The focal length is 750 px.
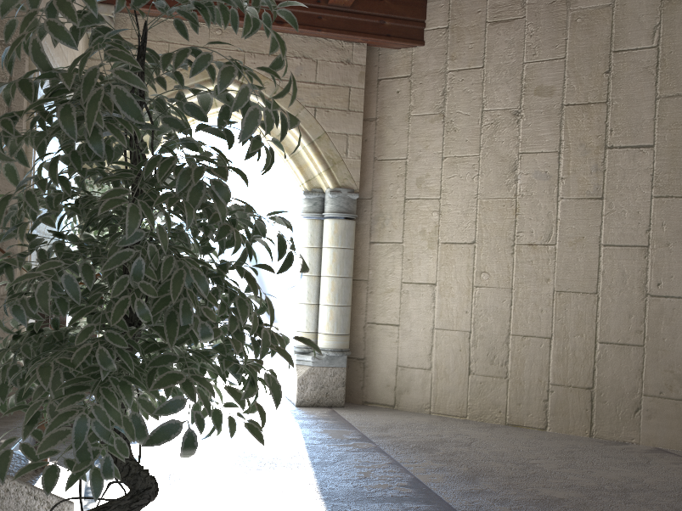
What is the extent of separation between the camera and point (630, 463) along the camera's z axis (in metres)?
4.47

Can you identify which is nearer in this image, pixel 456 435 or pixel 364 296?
pixel 456 435

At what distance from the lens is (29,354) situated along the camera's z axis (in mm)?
1420

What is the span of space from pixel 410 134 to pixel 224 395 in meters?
2.68

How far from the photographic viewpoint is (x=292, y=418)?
17.8 ft

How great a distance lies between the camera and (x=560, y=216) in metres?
5.47

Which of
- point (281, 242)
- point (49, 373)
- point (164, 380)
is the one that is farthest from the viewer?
point (281, 242)

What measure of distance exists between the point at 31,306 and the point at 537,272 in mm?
4637

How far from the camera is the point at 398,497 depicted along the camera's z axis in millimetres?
3446

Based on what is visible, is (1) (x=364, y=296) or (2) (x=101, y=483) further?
(1) (x=364, y=296)

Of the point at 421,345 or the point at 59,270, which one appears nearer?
the point at 59,270

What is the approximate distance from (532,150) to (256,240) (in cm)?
432

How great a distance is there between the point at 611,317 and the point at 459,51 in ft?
7.74

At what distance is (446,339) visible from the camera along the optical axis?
587 cm

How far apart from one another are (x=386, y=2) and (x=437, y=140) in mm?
1155

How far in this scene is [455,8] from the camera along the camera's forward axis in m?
6.02

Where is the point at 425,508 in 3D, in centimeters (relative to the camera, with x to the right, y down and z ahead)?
(38, 113, 330)

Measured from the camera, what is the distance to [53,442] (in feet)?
4.31

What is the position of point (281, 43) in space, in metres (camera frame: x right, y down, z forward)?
(-0.12, -0.44, 1.59)

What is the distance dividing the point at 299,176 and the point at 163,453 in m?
3.10

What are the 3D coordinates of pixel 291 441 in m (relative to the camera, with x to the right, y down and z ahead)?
(-0.30, 1.15, 4.59)

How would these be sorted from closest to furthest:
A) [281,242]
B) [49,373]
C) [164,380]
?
[49,373], [164,380], [281,242]

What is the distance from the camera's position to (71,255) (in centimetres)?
149
